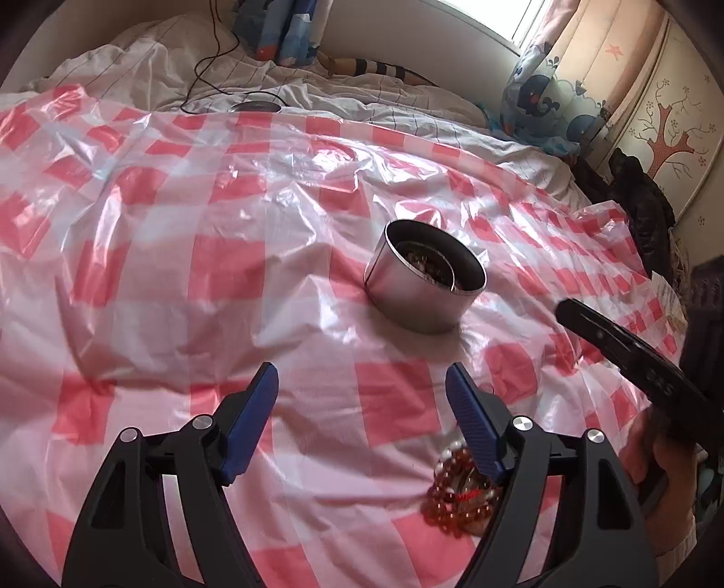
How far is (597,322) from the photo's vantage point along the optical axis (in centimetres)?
13.1

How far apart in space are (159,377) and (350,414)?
123 millimetres

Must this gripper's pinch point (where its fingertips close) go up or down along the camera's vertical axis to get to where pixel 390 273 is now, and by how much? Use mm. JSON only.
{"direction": "up", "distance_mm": 50}

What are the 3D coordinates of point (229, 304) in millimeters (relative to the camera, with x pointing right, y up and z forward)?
(-86, -6, 170)

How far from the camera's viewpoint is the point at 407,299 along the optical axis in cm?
20.6

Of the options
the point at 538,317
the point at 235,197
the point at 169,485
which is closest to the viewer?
the point at 169,485

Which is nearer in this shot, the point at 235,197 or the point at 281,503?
the point at 281,503

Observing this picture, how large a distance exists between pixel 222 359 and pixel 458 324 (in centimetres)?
19.5

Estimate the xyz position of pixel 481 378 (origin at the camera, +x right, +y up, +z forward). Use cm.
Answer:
(9.5, -6.6, 19.8)

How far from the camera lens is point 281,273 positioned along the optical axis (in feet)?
0.638

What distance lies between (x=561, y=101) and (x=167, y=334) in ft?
4.917

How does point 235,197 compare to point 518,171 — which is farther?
point 518,171

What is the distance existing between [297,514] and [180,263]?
0.174 metres

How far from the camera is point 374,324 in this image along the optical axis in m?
0.206

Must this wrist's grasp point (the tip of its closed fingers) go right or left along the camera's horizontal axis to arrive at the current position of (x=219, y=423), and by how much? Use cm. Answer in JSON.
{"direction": "left", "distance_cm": 4.4}

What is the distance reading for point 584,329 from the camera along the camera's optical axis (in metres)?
0.137

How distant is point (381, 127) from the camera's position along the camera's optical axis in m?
0.417

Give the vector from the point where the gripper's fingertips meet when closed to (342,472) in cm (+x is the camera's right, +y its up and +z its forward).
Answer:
(-1.0, -6.8, 0.7)

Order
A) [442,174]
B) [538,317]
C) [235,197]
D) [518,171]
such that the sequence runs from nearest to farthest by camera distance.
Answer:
[235,197] < [538,317] < [442,174] < [518,171]

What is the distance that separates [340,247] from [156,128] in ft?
1.138

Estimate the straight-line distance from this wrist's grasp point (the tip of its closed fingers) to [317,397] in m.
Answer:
0.043

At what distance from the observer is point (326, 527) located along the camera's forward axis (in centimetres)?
10.8

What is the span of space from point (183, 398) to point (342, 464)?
0.105 m

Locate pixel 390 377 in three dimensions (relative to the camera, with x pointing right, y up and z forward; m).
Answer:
(0.020, -0.055, 0.178)

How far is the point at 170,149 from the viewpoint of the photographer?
0.855 feet

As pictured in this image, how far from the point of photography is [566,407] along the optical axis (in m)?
0.199

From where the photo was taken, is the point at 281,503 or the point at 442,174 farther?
the point at 442,174
